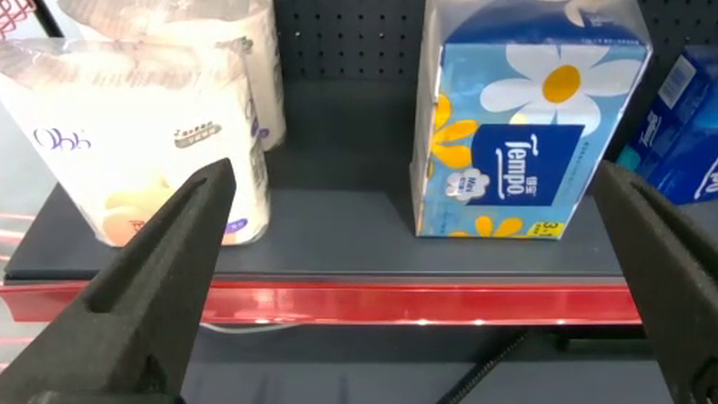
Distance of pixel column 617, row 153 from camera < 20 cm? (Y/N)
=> N
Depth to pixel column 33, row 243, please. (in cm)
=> about 43.1 cm
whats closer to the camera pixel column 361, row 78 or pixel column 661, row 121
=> pixel column 661, row 121
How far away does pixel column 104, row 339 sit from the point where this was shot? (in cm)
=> about 7.3 cm
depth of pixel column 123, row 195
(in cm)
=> about 37.2 cm
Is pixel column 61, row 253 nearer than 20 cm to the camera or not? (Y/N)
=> N
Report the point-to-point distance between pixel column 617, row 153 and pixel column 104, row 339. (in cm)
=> about 50.0 cm
